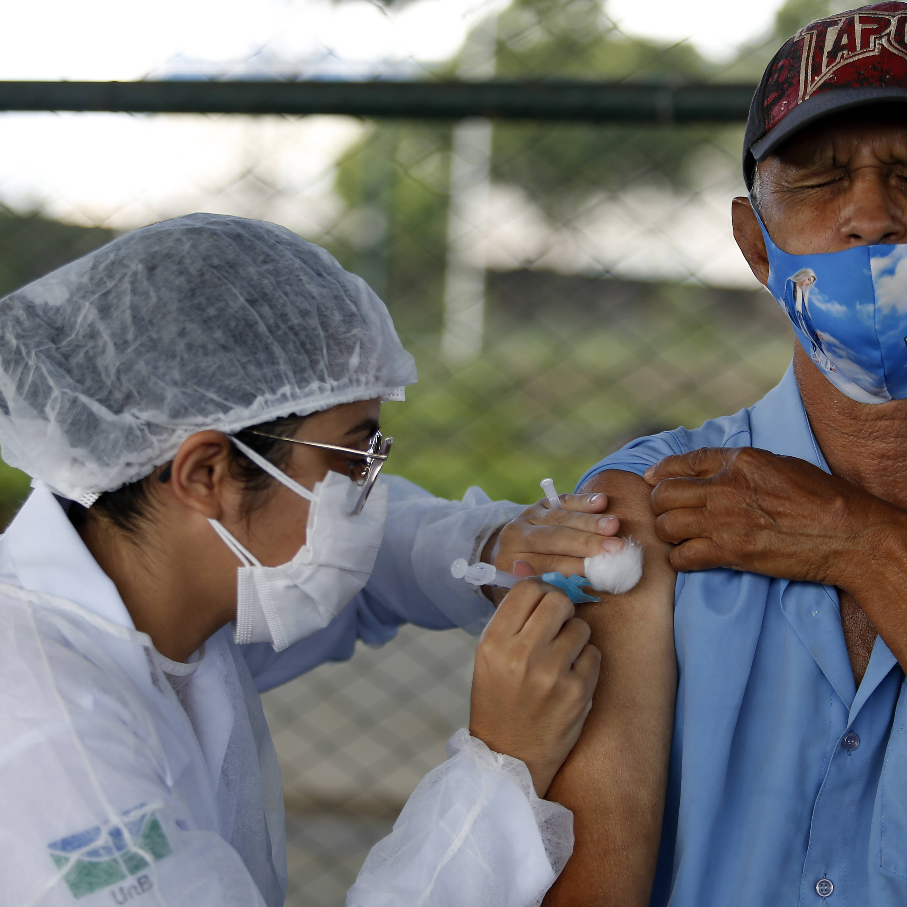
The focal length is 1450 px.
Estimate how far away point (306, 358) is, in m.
0.859
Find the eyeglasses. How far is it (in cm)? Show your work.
Pixel: (357, 465)
Endpoints: (245, 430), (380, 468)
Apparent size = sqrt((380 - 245)^2 + (468 - 430)^2) = 140 px
True size ≈ 8.7 cm
Depth = focal length * true size / apparent size = 1450 * 8.7 / 140 = 90.1 cm
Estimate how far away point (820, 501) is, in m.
0.860
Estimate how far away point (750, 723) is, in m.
0.878
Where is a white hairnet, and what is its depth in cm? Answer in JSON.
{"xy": [178, 348], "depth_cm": 83.0}
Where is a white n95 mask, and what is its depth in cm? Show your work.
Pixel: (313, 563)
Endpoints: (248, 642), (359, 487)
Apparent size = sqrt((359 - 248)^2 + (642 - 487)^2) = 191 px
True size ≈ 11.9 cm
Depth = focal length * true size / apparent size = 1450 * 11.9 / 191 = 90.3 cm
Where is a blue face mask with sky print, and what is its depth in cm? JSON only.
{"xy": [891, 305], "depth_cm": 86.2}
